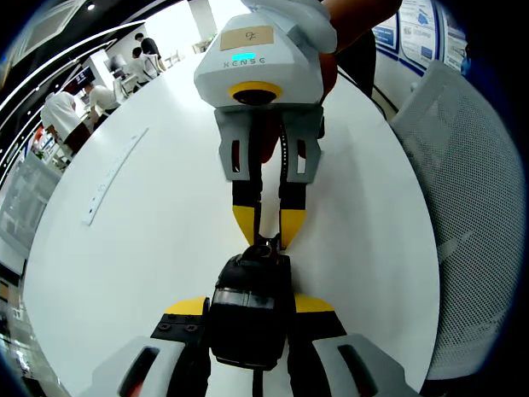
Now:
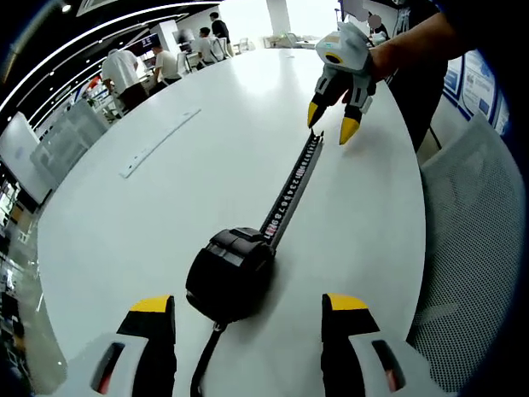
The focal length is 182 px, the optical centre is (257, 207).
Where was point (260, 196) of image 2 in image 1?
hidden
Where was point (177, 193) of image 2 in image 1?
[147, 225]
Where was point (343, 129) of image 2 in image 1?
moved
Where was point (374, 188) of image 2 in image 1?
[360, 157]
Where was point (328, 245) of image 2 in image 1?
[338, 231]
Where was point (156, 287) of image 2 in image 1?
hidden
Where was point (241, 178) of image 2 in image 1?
[213, 186]
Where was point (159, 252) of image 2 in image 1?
[151, 299]
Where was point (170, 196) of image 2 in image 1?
[140, 231]
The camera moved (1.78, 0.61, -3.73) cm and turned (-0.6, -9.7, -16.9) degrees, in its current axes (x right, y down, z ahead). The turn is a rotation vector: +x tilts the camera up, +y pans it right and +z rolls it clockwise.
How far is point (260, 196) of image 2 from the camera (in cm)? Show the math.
In image 1: hidden, so can't triangulate
Depth by eye ~ 24.6 cm
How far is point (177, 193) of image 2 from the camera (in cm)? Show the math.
In image 1: (147, 225)
Lens distortion: too large to triangulate
Depth by eye ~ 28.1 cm
